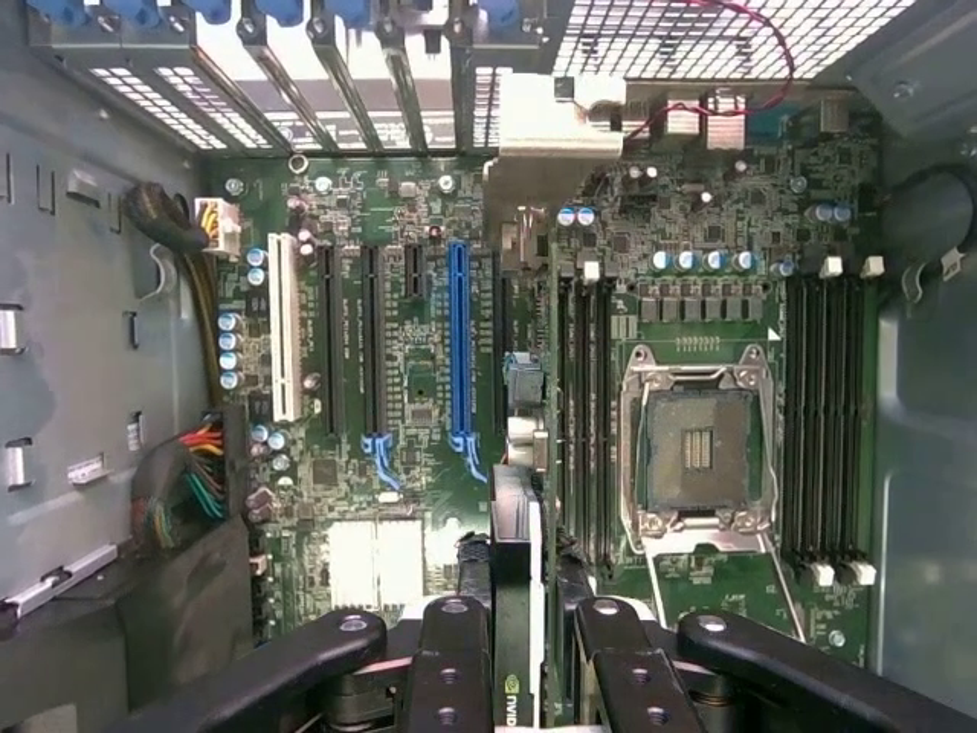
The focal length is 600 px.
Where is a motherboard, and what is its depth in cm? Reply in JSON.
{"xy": [687, 313], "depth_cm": 28.6}
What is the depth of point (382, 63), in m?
0.19
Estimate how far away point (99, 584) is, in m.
0.19
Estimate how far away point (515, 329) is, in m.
0.29
